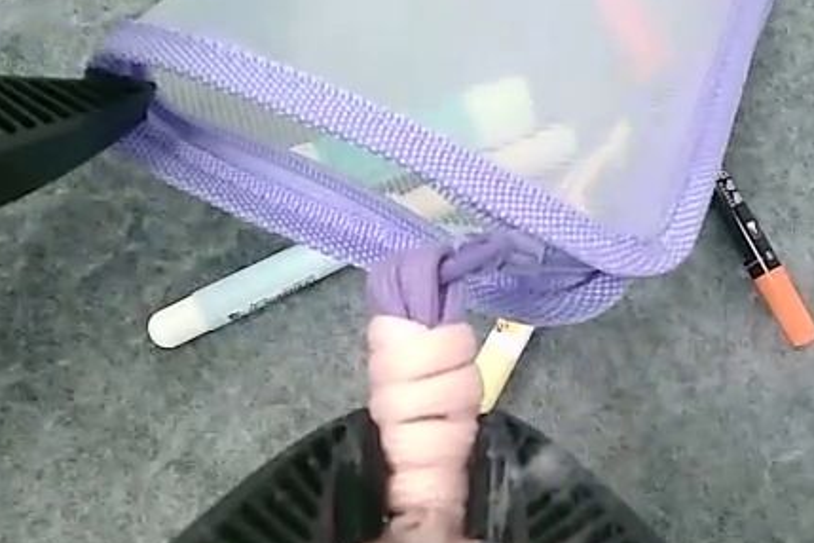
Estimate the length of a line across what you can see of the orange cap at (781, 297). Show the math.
Actual span ≈ 2.7 cm
Endpoints: (767, 272), (809, 344)
Apparent span = sqrt((809 - 767)^2 + (344 - 272)^2) = 83 px
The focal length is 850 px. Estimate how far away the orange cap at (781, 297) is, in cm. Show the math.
Depth = focal length * actual span / apparent span = 850 * 2.7 / 83 = 27.7 cm
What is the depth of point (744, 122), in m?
0.297
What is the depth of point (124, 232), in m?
0.251
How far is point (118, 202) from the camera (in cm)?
25.3
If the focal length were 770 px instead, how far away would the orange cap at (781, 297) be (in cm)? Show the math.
Depth = focal length * actual span / apparent span = 770 * 2.7 / 83 = 25.0 cm
